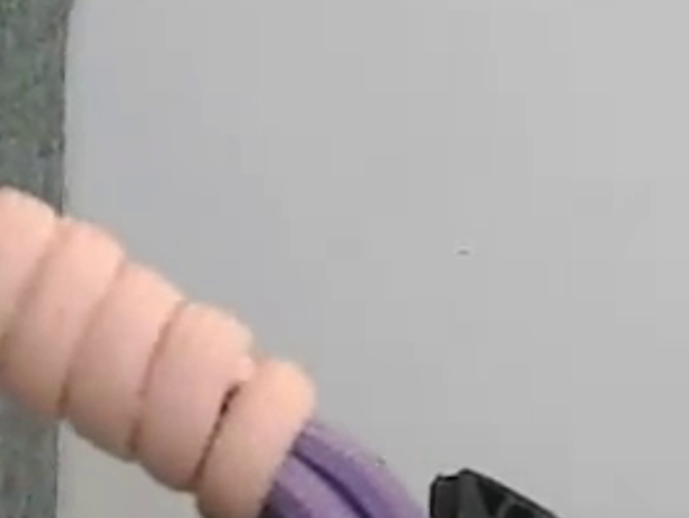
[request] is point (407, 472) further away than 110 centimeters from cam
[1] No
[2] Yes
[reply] 1
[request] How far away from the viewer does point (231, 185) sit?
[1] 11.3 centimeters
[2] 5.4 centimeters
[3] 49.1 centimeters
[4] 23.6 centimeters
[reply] 3
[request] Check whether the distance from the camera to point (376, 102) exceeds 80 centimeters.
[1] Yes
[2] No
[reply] 2
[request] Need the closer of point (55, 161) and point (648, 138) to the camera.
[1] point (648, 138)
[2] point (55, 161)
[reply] 1
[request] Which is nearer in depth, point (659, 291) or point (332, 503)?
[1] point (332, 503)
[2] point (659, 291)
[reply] 1
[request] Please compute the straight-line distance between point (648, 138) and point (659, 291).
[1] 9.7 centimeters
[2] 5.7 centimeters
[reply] 2
